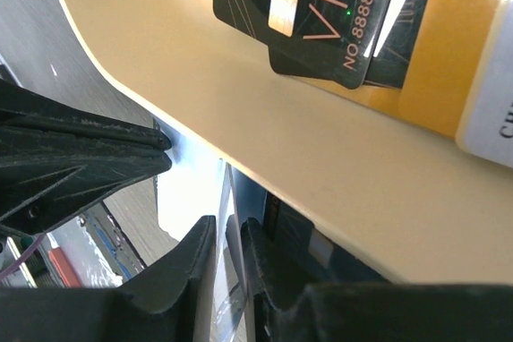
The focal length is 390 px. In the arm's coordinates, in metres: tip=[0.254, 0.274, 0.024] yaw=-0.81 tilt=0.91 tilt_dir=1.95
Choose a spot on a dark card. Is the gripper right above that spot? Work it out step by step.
Dark card: pixel (306, 3)
Spot straight below the gripper: (243, 215)
Error right in the image ≈ 0.028 m
Error up in the image ≈ 0.082 m
Image right, in the arm's axes = (cos(yaw), sin(yaw)) = (cos(-0.81), sin(-0.81)) = (0.689, -0.724)
Image up, in the arm's axes = (-sin(yaw), cos(yaw)) = (0.724, 0.689)
Move = error right · image right + error up · image up = 0.028 · (0.689, -0.724) + 0.082 · (0.724, 0.689) = (0.079, 0.036) m
Target = tip + move = (0.254, 0.274) + (0.079, 0.036) = (0.333, 0.310) m
Distance to move = √(0.079² + 0.036²) = 0.087 m
Lined up (within 0.02 m)? 0.087 ≥ 0.02, so no
